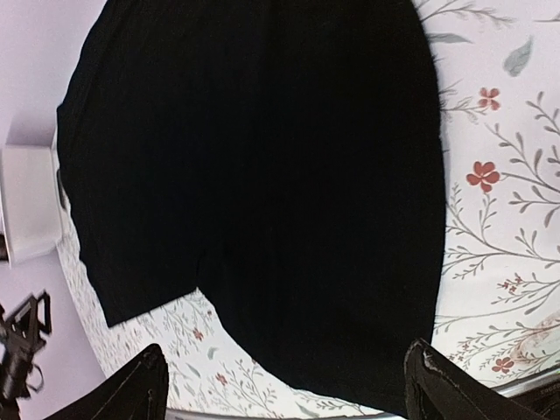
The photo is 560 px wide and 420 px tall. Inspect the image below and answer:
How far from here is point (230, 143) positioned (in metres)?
0.247

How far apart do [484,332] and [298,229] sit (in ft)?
0.500

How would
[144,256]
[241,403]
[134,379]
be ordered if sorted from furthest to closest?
1. [144,256]
2. [241,403]
3. [134,379]

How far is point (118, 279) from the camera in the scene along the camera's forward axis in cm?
43.4

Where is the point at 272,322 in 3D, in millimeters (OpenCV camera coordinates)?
(-8, 100, 250)

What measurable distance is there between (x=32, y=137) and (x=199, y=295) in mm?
702

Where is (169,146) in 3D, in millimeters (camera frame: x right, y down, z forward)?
(-120, -66, 298)

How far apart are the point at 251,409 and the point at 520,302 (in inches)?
11.86

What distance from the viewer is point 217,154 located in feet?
0.843

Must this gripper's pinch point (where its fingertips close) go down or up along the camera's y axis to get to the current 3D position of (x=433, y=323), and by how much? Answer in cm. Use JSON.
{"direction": "down", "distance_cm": 2.5}

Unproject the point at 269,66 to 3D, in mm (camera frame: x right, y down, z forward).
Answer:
(-9, -109, 213)

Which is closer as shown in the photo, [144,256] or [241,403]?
[241,403]

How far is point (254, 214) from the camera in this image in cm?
24.2

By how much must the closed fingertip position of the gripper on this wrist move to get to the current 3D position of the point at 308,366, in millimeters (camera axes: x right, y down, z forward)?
(22, 85, 142)

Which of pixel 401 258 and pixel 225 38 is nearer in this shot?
pixel 401 258

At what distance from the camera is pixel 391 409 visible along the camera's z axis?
194mm

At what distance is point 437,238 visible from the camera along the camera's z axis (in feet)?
0.543

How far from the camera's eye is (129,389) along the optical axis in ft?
0.210

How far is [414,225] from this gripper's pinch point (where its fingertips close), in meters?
0.121

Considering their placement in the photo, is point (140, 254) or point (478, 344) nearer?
point (478, 344)

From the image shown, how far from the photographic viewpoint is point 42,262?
0.702 m

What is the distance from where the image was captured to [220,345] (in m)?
0.305

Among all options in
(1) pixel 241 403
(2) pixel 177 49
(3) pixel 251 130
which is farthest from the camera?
(1) pixel 241 403

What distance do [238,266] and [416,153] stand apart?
17.6 cm

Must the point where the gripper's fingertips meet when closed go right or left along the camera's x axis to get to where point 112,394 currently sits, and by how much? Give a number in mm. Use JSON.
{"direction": "left", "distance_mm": 44}

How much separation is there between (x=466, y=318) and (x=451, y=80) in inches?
5.87

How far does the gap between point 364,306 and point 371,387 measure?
2.95 inches
